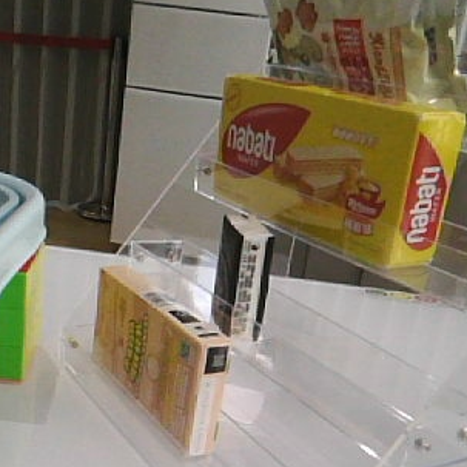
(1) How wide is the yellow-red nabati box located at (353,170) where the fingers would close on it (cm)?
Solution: Roughly 9.0 centimetres
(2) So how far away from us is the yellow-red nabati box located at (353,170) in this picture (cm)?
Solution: Roughly 46.7 centimetres
